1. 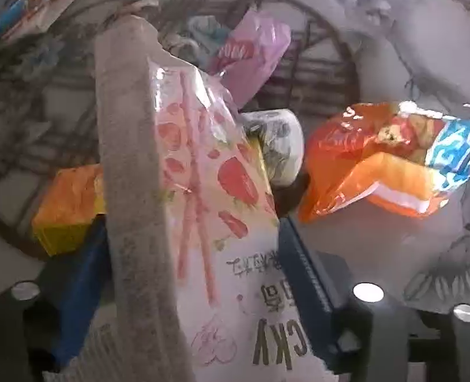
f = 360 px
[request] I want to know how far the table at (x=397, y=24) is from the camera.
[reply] 36.7 cm
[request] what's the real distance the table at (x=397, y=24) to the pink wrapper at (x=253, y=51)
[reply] 21.1 cm
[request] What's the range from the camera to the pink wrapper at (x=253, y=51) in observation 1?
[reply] 29.8 cm
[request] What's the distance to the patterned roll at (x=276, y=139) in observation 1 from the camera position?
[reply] 22.2 cm
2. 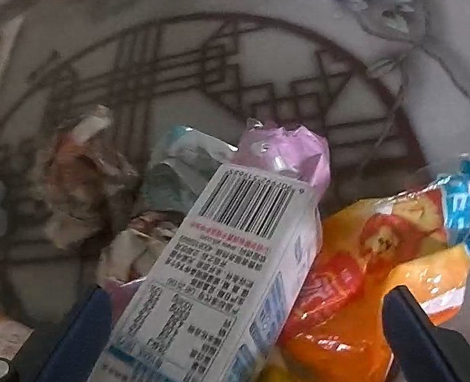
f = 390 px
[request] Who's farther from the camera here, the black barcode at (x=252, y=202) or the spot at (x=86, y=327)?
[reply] the black barcode at (x=252, y=202)
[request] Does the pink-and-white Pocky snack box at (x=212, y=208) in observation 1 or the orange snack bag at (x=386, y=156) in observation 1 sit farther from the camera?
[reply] the orange snack bag
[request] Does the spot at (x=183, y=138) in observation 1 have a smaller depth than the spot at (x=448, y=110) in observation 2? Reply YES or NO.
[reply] YES
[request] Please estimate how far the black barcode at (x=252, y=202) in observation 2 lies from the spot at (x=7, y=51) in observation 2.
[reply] 48.2 cm
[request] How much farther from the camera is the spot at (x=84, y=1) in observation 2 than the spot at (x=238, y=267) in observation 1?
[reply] 35.4 cm
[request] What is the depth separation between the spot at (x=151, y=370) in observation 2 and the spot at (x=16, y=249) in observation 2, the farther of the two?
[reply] 18.2 cm
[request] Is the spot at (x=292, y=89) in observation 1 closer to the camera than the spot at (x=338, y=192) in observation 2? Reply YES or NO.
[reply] NO
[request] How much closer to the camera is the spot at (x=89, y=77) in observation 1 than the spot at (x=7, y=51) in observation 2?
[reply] 9.5 cm
